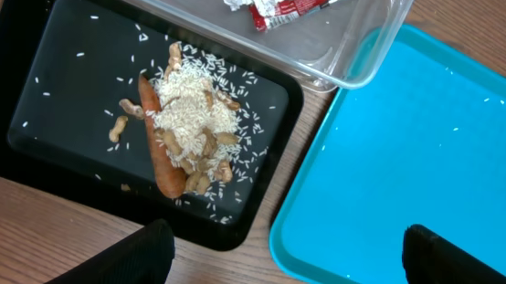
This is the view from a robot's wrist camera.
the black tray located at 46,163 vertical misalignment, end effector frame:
Down 9.0 centimeters.
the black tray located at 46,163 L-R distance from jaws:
Left 24.9 centimeters.
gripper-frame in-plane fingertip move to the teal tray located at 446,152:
Right 18.5 centimeters and down 10.3 centimeters.
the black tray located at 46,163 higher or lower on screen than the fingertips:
Higher.
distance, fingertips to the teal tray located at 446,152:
31.3 centimeters.
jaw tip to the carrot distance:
22.8 centimeters.
